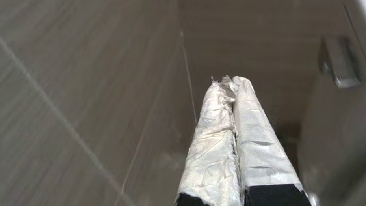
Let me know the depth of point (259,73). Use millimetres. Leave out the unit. 657
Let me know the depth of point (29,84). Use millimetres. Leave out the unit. 218
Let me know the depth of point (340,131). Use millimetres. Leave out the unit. 337
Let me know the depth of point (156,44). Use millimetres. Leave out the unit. 512
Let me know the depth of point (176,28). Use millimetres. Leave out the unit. 640
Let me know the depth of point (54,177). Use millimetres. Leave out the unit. 252
